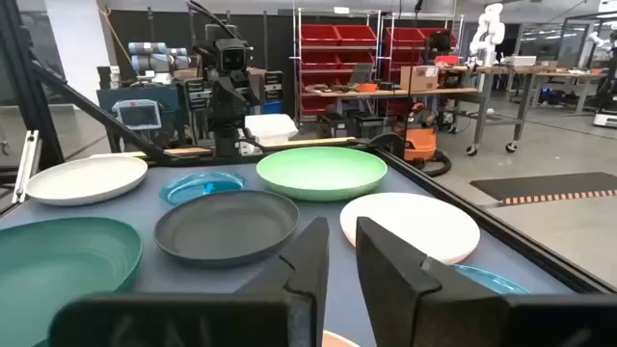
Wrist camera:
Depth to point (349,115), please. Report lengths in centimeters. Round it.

~347 cm

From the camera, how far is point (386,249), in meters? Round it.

~0.08 m

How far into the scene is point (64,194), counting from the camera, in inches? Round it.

~21 in

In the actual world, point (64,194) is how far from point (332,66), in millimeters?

~3899 mm

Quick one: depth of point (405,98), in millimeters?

~3566 mm

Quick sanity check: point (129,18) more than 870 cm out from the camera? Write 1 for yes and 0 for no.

0

